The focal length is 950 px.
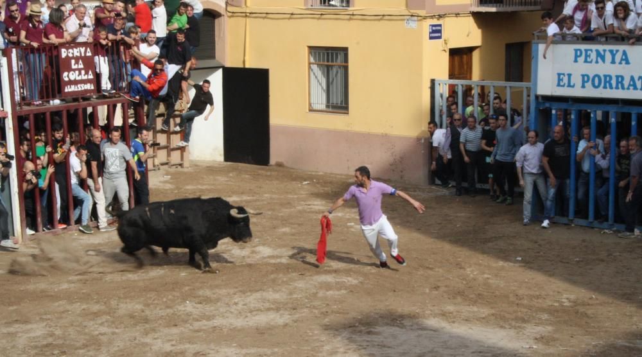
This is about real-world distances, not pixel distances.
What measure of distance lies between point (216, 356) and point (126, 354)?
1.07 m

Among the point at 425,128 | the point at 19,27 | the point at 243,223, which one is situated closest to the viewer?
the point at 243,223

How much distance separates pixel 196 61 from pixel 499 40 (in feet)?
24.1

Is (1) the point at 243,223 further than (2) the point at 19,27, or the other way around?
(2) the point at 19,27

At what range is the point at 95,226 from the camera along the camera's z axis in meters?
17.6

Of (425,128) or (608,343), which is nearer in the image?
(608,343)

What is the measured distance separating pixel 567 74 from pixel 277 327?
8192 mm

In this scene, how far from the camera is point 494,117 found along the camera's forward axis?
753 inches

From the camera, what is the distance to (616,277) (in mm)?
14336

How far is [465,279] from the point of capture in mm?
14273

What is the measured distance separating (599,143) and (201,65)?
11186 millimetres

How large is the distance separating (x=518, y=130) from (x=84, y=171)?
8303 millimetres

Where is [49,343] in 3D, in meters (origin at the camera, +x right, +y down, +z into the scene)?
(-3.23, 1.95, 11.32)

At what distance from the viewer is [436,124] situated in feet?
68.9

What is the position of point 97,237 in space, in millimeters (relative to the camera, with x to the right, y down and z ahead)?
(-3962, 1055, 16938)

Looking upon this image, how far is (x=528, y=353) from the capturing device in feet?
34.6

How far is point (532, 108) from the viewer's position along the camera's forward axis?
1777cm

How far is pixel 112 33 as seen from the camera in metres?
19.2

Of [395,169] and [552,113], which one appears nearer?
[552,113]

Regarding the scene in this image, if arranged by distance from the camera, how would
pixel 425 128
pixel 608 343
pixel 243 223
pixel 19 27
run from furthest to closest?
pixel 425 128 > pixel 19 27 > pixel 243 223 > pixel 608 343

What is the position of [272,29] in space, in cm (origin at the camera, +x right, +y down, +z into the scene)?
(-122, -373, 2391)

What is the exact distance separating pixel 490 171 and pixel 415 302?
24.3 ft

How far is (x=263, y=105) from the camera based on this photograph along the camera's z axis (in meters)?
24.3
